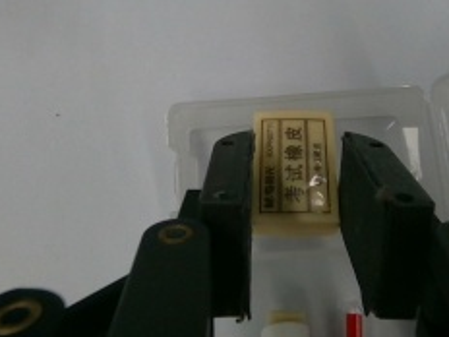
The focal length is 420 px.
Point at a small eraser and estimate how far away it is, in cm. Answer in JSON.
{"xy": [293, 159], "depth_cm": 9.3}
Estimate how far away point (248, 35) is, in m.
0.145
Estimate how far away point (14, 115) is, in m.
0.141
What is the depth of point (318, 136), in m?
0.094
